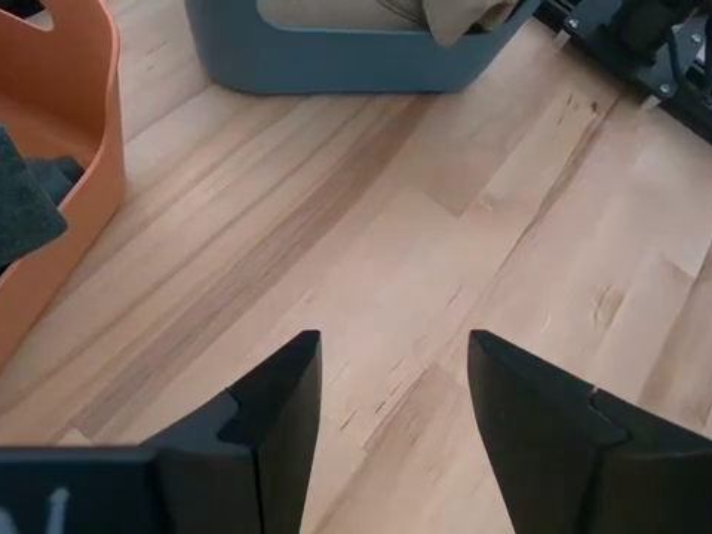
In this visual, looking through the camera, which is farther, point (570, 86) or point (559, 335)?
point (570, 86)

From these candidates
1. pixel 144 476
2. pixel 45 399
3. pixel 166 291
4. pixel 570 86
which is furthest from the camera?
pixel 570 86

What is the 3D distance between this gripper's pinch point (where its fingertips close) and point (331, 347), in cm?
19.9

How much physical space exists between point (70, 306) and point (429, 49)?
0.989ft

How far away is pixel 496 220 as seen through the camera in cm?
37.8

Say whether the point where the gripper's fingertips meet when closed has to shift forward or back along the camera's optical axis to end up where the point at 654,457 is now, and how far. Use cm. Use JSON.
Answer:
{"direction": "back", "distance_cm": 5.9}

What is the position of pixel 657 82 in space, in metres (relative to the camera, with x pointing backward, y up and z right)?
(-0.468, 0.181, 0.295)

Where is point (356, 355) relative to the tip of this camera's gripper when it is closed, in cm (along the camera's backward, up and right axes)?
(-19.7, -3.6, -0.9)

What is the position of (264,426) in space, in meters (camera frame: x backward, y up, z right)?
(-0.064, -0.021, -0.012)

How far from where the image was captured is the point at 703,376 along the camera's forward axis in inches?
14.30

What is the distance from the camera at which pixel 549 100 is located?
0.454 m

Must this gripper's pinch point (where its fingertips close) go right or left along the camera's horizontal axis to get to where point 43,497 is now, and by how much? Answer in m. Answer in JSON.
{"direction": "left", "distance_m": 0.033}

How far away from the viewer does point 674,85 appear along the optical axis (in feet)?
1.551

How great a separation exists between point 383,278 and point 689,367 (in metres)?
0.246

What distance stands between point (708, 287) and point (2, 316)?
0.493 metres

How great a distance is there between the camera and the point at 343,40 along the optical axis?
0.334m

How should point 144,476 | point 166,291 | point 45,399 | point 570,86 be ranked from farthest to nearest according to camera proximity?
1. point 570,86
2. point 166,291
3. point 45,399
4. point 144,476

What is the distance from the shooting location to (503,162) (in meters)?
0.406

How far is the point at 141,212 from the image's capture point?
31.3cm

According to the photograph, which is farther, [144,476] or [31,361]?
[31,361]

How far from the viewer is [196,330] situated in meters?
0.290

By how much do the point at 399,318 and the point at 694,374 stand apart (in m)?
0.236

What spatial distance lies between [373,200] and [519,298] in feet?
0.427

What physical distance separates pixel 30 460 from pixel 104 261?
0.957 ft

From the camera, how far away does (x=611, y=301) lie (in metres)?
0.372

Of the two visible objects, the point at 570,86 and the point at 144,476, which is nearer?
the point at 144,476

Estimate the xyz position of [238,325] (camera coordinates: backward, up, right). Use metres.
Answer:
(-0.297, -0.036, -0.073)
